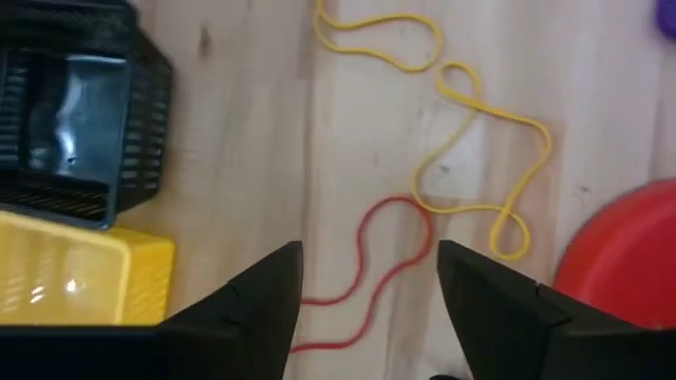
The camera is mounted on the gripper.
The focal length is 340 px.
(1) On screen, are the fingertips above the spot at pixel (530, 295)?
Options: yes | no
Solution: yes
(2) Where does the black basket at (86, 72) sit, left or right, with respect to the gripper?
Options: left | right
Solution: left
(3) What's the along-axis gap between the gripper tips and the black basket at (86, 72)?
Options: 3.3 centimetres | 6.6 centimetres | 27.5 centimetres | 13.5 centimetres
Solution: 13.5 centimetres
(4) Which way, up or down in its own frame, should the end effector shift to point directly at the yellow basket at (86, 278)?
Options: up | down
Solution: down
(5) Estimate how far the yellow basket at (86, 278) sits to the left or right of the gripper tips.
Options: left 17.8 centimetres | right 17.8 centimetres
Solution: left 17.8 centimetres
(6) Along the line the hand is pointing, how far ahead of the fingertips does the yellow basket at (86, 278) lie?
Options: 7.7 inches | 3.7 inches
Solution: 3.7 inches
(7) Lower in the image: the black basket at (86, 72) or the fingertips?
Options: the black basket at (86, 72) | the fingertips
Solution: the fingertips
